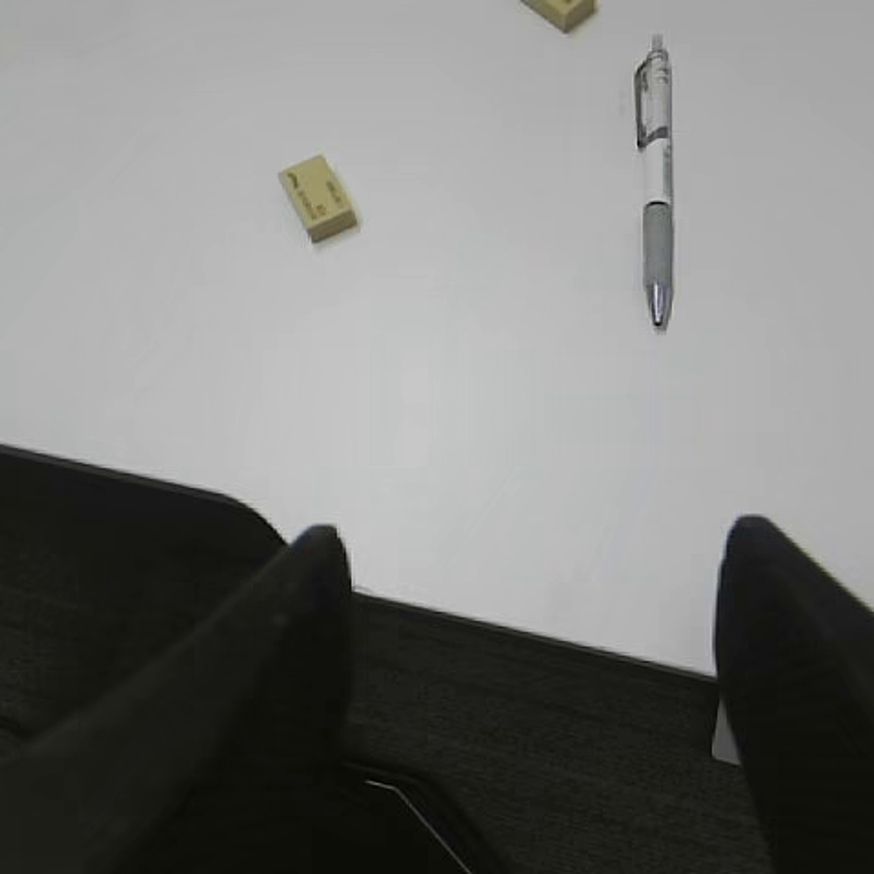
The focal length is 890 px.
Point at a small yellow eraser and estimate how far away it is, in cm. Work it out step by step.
Location: (319, 199)
Endpoints: (300, 163), (337, 233)
Size in the image = √((337 − 300)² + (233 − 163)²) = 79 px
Physical size ≈ 3.5 cm
Distance = focal length × physical size ÷ size in the image = 890 × 3.5 ÷ 79 = 39.4 cm
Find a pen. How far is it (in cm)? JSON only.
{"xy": [650, 81], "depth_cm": 39.9}
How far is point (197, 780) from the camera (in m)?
0.069
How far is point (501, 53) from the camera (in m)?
0.417
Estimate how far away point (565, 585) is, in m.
0.325
